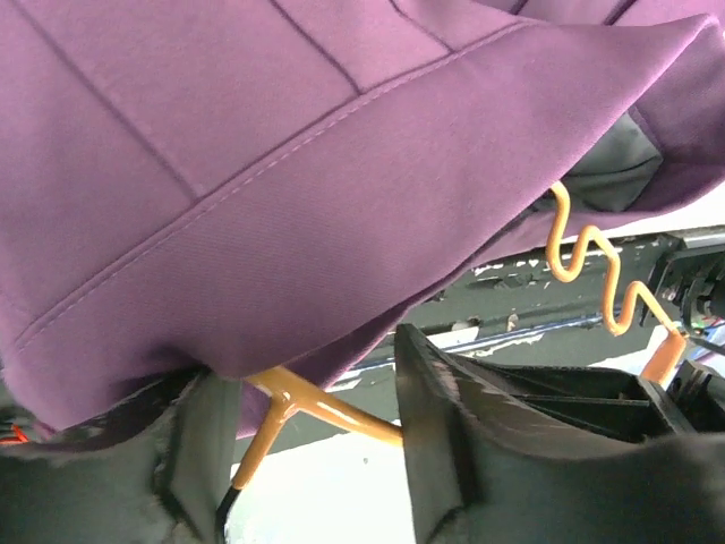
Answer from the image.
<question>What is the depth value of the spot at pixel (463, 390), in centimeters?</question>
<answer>9 cm</answer>
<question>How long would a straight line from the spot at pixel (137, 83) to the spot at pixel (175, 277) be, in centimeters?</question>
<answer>4 cm</answer>
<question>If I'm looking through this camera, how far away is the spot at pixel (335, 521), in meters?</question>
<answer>0.37 m</answer>
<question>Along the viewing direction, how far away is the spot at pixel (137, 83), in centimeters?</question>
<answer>10 cm</answer>
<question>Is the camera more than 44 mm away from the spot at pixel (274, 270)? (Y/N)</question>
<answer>Y</answer>
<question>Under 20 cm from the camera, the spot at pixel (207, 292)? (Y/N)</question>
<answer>Y</answer>
